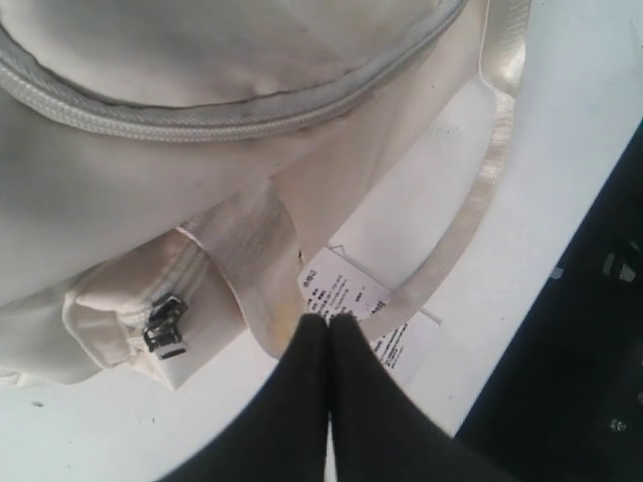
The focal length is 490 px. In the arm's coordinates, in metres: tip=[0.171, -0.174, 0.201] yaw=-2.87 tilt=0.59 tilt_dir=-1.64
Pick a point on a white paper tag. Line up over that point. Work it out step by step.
White paper tag: pixel (334, 286)
Spot straight below the gripper: (252, 329)
Offset right in the picture ≈ 0.051 m
Offset up in the picture ≈ 0.027 m
Picture right, in the arm's axes = (cos(yaw), sin(yaw)) = (cos(-2.87), sin(-2.87)) = (-0.963, -0.268)
Picture up, in the arm's axes = (-sin(yaw), cos(yaw)) = (0.268, -0.963)
Move = offset right × picture right + offset up × picture up = 0.051 × (-0.963, -0.268) + 0.027 × (0.268, -0.963) = (-0.042, -0.040) m
New position = tip + move = (0.171, -0.174) + (-0.042, -0.040) = (0.129, -0.214) m
Distance to move = √((-0.042)² + (-0.040)²) = 0.058 m
Lined up before moving (within 0.02 m)? 0.058 ≥ 0.02, so no
